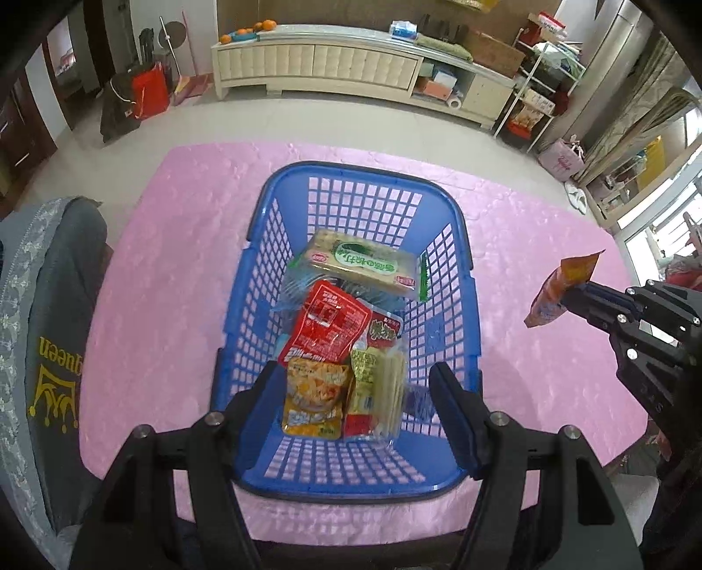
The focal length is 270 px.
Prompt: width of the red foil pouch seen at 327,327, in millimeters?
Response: about 56 millimeters

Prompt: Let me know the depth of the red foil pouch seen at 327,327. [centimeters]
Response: about 24.1 centimeters

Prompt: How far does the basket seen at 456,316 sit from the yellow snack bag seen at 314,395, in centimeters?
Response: about 14.6 centimeters

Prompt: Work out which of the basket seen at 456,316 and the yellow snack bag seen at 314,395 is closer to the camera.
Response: the basket

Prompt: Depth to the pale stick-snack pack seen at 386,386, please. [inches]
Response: about 9.1 inches

